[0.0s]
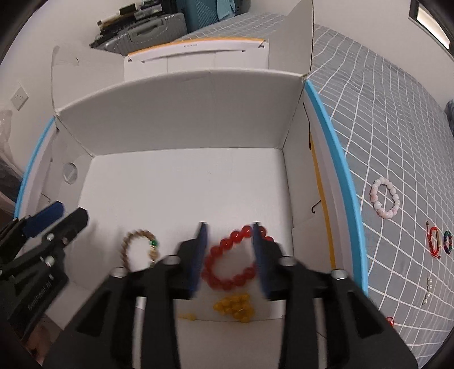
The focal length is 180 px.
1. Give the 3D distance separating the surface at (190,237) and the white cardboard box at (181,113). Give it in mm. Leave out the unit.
142
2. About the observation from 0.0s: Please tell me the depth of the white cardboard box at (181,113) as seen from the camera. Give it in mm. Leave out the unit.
183
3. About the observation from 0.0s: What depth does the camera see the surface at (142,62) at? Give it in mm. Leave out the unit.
297
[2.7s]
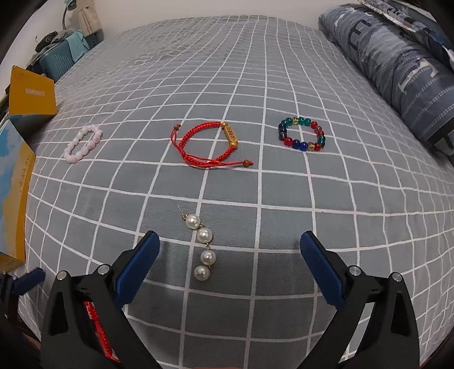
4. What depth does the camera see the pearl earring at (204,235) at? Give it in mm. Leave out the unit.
126
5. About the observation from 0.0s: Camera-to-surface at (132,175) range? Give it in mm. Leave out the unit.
225
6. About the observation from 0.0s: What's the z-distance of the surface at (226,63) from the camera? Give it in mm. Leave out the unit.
309
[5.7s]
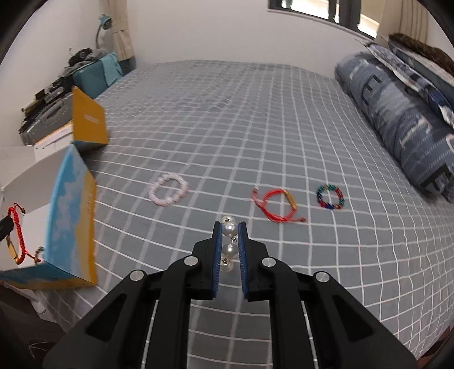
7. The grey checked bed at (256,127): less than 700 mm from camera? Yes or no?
Yes.
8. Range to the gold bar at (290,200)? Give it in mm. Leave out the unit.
294
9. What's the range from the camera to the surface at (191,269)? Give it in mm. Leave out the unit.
71
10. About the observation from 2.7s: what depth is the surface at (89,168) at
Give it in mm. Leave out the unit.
162
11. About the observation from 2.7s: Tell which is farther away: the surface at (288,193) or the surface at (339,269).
surface at (288,193)
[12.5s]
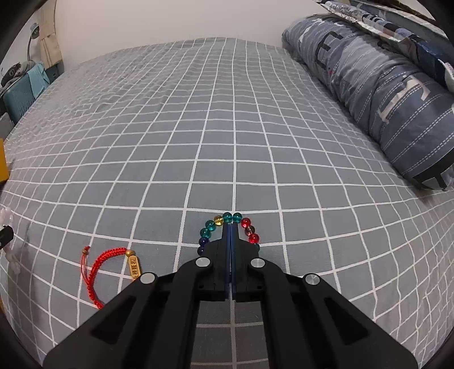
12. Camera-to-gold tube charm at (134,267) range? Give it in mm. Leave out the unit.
123
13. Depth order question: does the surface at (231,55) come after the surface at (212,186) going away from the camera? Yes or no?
Yes.
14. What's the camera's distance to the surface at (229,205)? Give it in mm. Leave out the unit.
180
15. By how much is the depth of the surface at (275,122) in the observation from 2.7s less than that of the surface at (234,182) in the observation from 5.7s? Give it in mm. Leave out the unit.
119
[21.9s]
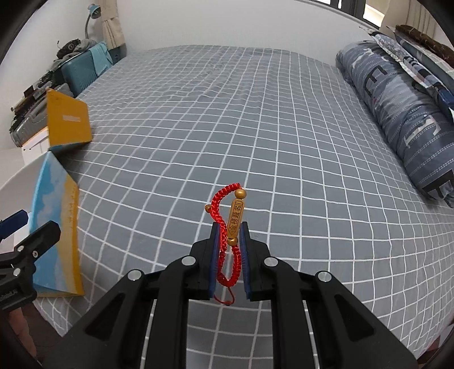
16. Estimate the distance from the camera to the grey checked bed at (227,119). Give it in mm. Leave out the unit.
422
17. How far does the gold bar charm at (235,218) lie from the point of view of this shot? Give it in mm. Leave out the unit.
117
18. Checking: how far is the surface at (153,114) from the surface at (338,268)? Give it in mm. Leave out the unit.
561
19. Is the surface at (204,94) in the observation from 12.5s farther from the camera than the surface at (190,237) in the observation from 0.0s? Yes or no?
Yes.
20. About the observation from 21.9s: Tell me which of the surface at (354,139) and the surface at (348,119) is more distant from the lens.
surface at (348,119)
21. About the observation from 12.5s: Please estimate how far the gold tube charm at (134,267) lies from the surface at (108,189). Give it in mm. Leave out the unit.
108
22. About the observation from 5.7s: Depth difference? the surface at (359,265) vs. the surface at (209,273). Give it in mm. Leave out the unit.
137
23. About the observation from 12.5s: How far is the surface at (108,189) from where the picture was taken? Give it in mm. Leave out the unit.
176
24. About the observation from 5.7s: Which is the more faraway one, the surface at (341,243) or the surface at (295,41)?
surface at (295,41)
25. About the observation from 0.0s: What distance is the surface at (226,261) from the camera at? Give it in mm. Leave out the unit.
176
